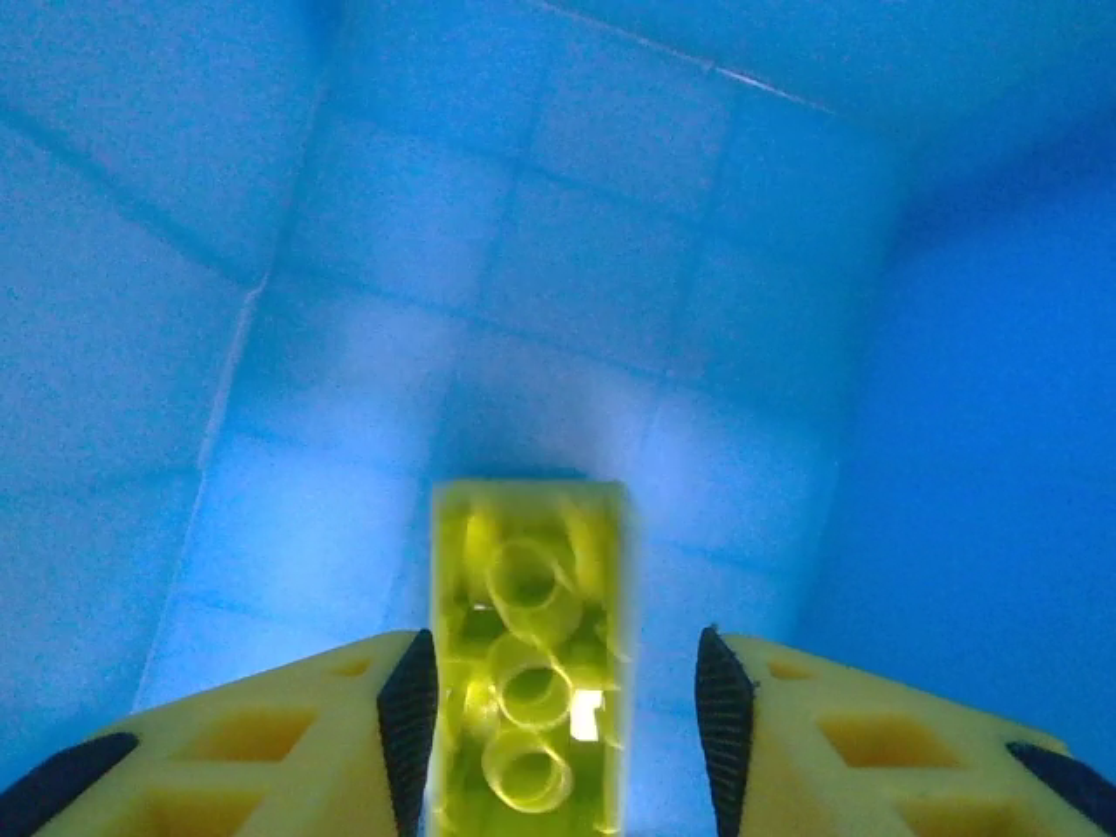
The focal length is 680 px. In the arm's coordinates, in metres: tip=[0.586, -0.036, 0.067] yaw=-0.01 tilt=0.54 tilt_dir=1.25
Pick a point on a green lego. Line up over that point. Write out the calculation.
Green lego: pixel (523, 682)
Going straight down, the gripper lands at: (548, 633)
Offset right in the image ≈ -0.004 m
Offset up in the image ≈ -0.008 m
Image right, in the arm's axes = (cos(yaw), sin(yaw)) = (cos(-0.01), sin(-0.01)) = (1.000, -0.010)
Image up, in the arm's axes = (-sin(yaw), cos(yaw)) = (0.010, 1.000)
Move = offset right × image right + offset up × image up = -0.004 × (1.000, -0.010) + (-0.008) × (0.010, 1.000) = (-0.004, -0.008) m
Target = tip + move = (0.586, -0.036) + (-0.004, -0.008) = (0.582, -0.044) m
Length of the move = √((-0.004)² + (-0.008)²) = 0.009 m
Lined up already (within 0.02 m)? 0.009 < 0.02, so yes
